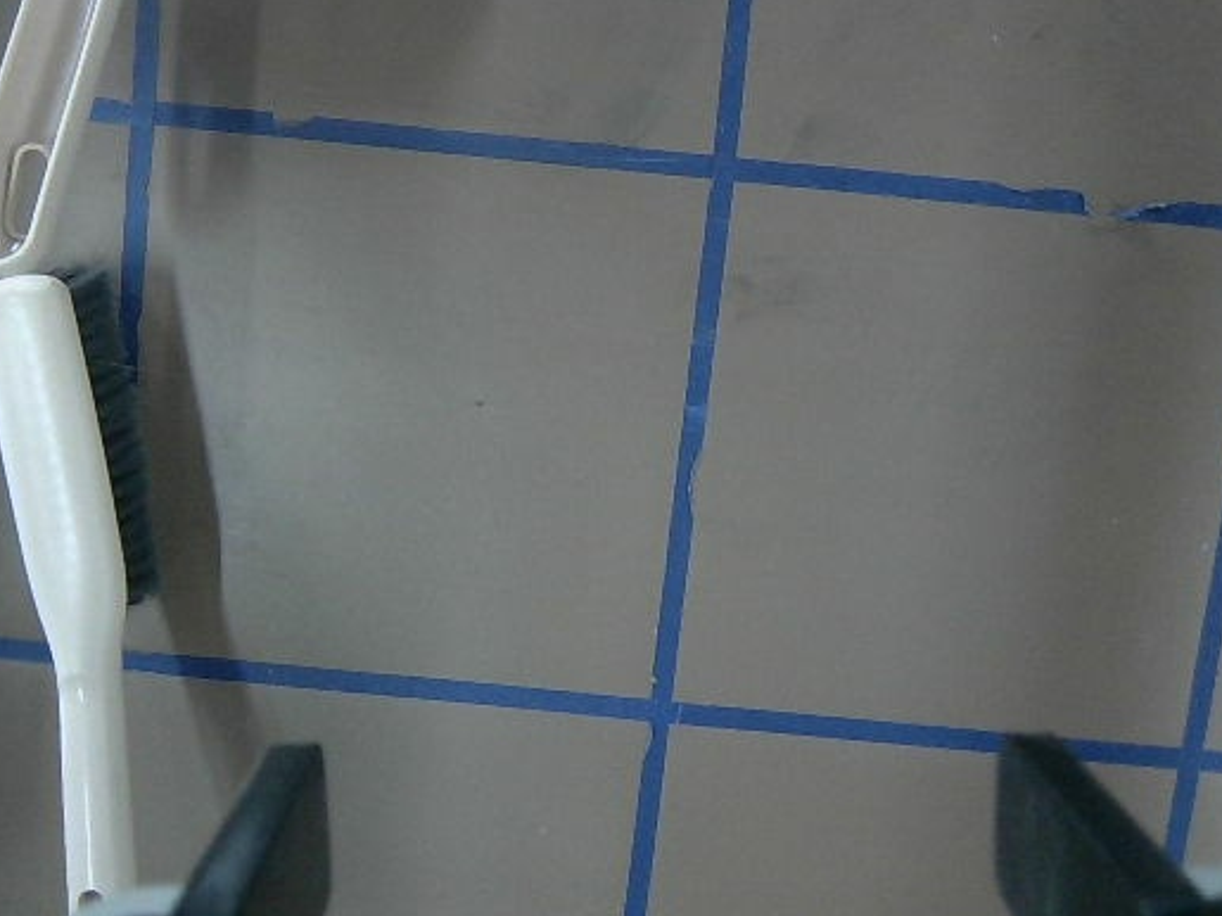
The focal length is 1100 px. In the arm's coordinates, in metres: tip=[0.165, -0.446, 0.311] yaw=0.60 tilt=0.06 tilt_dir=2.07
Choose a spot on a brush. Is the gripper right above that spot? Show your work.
Brush: at (51, 342)
Where the gripper would land: (605, 469)
Gap right in the picture ≈ -0.209 m
Gap up in the picture ≈ 0.061 m
Picture right, in the arm's axes = (cos(yaw), sin(yaw)) = (cos(0.60), sin(0.60)) = (0.825, 0.565)
Picture up, in the arm's axes = (-sin(yaw), cos(yaw)) = (-0.565, 0.825)
Move = gap right · picture right + gap up · picture up = -0.209 · (0.825, 0.565) + 0.061 · (-0.565, 0.825) = (-0.207, -0.068) m
New position = tip + move = (0.165, -0.446) + (-0.207, -0.068) = (-0.042, -0.514) m
Distance to move = √((-0.207)² + (-0.068)²) = 0.218 m
Lined up (within 0.02 m)? 0.218 ≥ 0.02, so no
